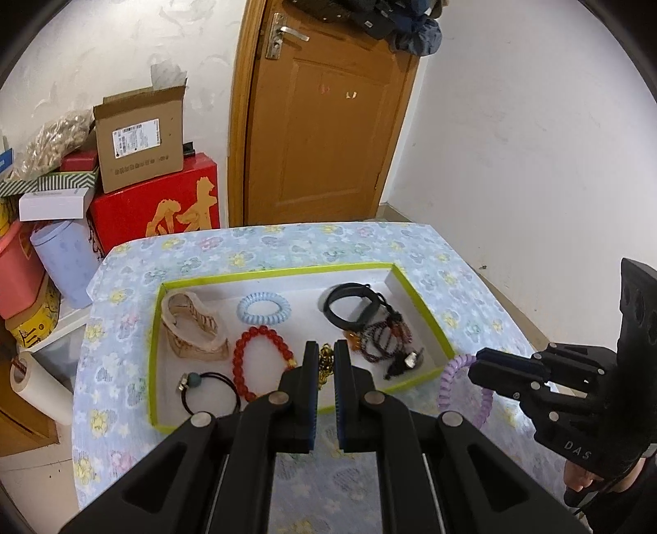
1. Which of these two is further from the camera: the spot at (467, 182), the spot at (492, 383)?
The spot at (467, 182).
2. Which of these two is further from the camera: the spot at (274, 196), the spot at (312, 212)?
The spot at (312, 212).
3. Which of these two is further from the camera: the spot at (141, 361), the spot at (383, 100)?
The spot at (383, 100).
